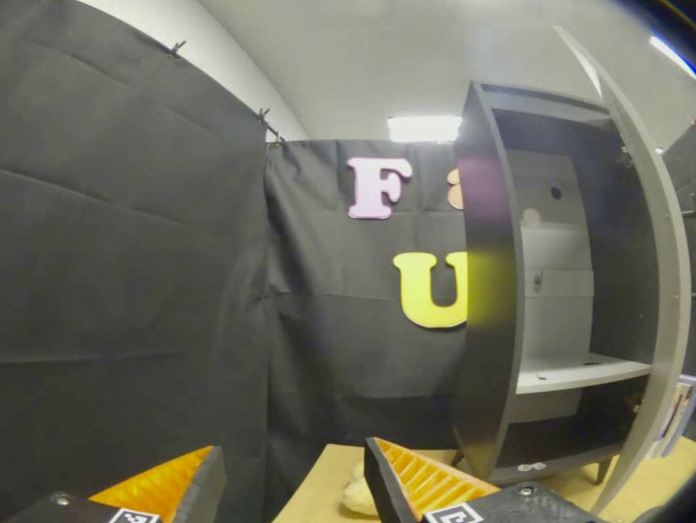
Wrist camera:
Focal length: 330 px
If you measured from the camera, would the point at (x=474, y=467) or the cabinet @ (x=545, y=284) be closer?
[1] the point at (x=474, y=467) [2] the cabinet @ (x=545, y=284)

[1] the point at (x=474, y=467)

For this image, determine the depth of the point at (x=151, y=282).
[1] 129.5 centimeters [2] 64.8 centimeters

[2] 64.8 centimeters

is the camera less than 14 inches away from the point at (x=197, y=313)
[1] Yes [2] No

[2] No

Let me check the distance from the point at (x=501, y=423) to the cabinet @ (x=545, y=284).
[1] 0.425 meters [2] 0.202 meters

[1] 0.425 meters

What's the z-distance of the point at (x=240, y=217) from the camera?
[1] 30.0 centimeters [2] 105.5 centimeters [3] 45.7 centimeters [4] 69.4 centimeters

[2] 105.5 centimeters

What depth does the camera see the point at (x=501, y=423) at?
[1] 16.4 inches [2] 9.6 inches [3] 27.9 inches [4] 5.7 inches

[1] 16.4 inches

